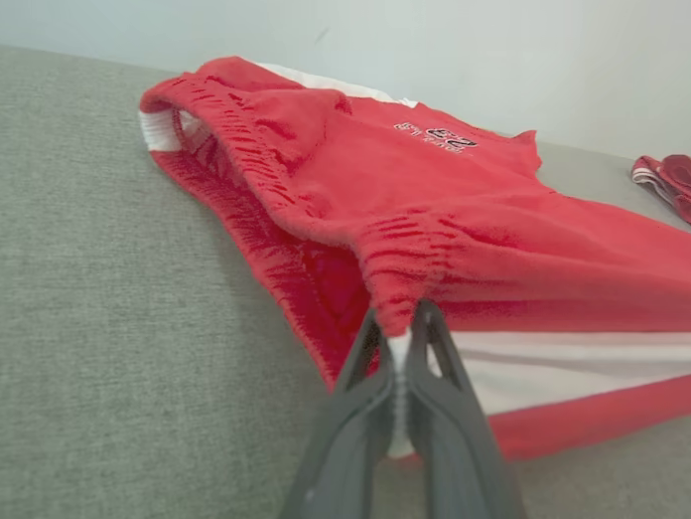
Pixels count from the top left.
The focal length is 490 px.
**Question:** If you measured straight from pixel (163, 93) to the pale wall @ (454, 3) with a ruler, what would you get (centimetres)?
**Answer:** 44 cm

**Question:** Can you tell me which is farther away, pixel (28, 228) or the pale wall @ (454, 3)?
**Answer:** the pale wall @ (454, 3)

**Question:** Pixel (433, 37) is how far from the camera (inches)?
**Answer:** 22 in

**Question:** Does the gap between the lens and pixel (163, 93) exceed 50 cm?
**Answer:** no

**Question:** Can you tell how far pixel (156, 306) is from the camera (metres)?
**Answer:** 0.17 m

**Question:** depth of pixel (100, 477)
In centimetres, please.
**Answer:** 12 cm

